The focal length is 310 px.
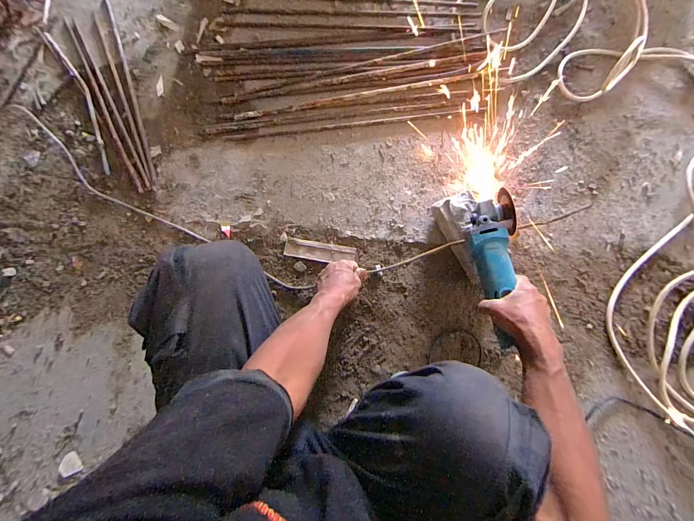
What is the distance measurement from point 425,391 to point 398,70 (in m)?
0.709

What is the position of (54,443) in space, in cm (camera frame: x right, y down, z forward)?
(-64.3, 40.3, 68.2)

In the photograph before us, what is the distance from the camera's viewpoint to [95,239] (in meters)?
0.748

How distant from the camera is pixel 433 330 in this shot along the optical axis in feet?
2.173

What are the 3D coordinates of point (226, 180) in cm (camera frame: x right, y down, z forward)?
(-28.8, -19.1, 74.1)

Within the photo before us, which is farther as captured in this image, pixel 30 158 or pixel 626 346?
pixel 30 158

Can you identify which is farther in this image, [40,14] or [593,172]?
[40,14]

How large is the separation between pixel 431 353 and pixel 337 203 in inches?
15.31

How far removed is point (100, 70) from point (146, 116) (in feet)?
0.623

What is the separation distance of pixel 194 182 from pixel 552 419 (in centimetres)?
81.4

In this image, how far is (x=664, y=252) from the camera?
2.161ft

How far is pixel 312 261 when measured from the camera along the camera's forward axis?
69.8 centimetres

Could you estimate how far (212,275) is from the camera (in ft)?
1.349

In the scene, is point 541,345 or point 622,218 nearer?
point 541,345

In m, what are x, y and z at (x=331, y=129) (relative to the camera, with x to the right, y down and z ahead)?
(-0.036, -0.310, 0.734)

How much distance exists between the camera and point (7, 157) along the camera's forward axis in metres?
0.793

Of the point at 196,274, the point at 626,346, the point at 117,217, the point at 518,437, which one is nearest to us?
the point at 518,437

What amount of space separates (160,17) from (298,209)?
649 mm

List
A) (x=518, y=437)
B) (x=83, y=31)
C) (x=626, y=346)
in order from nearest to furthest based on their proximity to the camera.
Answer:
(x=518, y=437)
(x=626, y=346)
(x=83, y=31)

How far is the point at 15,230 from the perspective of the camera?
0.772m

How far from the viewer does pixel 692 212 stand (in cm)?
64.8

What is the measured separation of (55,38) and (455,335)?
1.264m

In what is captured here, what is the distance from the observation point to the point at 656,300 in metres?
0.614
